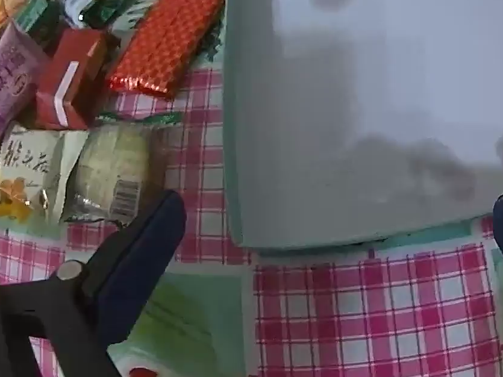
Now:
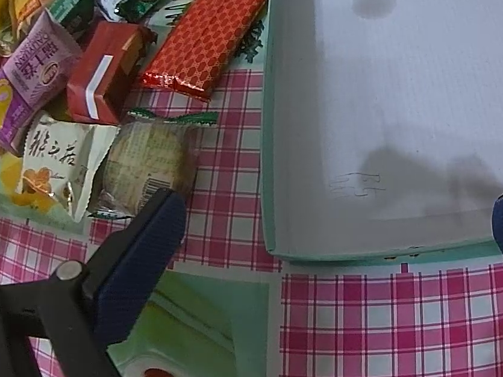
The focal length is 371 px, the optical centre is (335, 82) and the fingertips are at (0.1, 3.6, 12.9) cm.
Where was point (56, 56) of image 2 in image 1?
[25, 66]
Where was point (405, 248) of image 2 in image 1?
[372, 234]
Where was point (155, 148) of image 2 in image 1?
[123, 150]
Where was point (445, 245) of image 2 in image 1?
[411, 229]
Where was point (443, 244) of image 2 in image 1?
[409, 228]
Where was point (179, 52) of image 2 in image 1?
[142, 55]
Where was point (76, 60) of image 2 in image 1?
[44, 69]
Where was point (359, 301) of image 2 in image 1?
[329, 289]
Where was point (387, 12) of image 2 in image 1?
[345, 4]
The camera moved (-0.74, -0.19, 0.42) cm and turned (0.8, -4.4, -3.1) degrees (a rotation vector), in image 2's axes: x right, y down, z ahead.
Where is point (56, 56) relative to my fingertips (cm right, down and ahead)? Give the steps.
Match in image 1: (25, 66)
Lens distortion: too large to triangulate
Depth by eye: about 21.2 cm
Right of the camera: about -20.1 cm
Down from the camera: about -1.8 cm
From the fingertips = (right, down, depth) - fingertips = (-20.1, -1.8, 21.2) - (0.1, 3.6, 12.9) = (-20.2, -5.4, 8.3) cm
If I closed now, would that point be between the fingertips? no
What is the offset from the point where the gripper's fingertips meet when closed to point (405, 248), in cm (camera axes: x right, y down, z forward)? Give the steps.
Match in image 1: (372, 234)
Lens distortion: too large to triangulate
Depth by eye: about 17.1 cm
Right of the camera: about 3.5 cm
Down from the camera: about 8.4 cm
From the fingertips = (right, down, depth) - fingertips = (3.5, 8.4, 17.1) - (0.1, 3.6, 12.9) = (3.4, 4.8, 4.2) cm
If I closed now, would that point be between the fingertips? no
